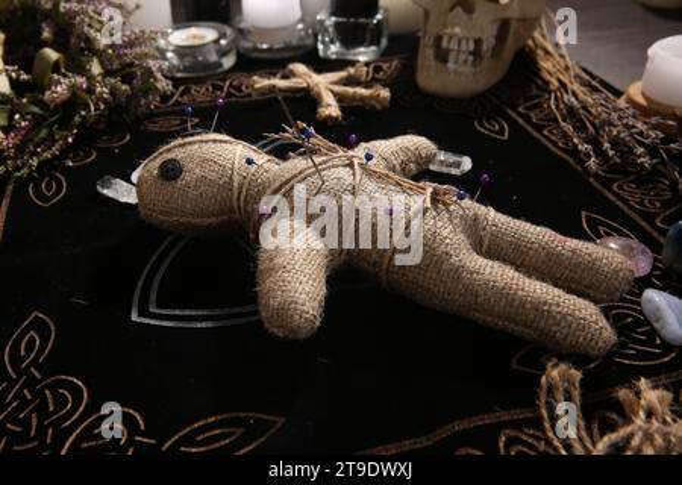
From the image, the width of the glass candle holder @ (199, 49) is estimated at 6 centimetres.
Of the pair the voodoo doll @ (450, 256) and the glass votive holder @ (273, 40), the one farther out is the glass votive holder.
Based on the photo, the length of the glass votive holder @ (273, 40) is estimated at 6 centimetres.
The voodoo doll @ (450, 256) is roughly 12 centimetres across.
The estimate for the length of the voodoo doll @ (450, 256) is 26 centimetres.
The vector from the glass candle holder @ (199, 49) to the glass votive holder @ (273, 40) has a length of 6 centimetres.
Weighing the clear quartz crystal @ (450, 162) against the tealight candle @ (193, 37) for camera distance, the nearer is the clear quartz crystal.
